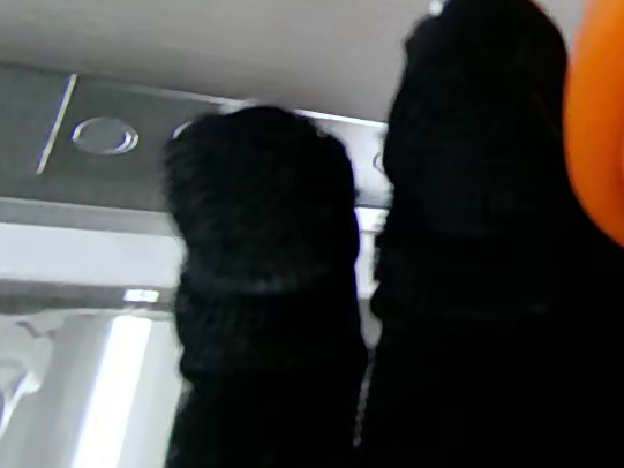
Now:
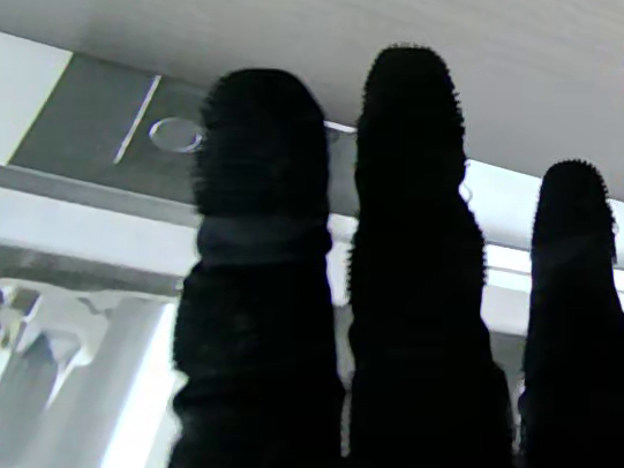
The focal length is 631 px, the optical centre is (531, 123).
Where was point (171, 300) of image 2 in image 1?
[121, 312]
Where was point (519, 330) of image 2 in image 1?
hidden
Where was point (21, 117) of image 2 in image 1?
out of view
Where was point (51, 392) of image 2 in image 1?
[0, 424]
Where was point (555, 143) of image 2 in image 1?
hidden
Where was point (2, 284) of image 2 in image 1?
out of view
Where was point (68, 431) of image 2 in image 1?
[24, 462]
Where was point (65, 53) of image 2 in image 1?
out of view
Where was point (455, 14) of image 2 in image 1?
out of view
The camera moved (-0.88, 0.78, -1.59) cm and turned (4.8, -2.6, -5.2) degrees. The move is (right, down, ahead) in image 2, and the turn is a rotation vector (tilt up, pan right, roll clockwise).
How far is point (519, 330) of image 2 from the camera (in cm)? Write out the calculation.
Same point in image 1: hidden, so can't triangulate
Estimated depth ~ 35.2 cm
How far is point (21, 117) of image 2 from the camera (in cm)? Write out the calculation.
Same point in image 1: out of view, so can't triangulate
Estimated depth ~ 29.9 cm
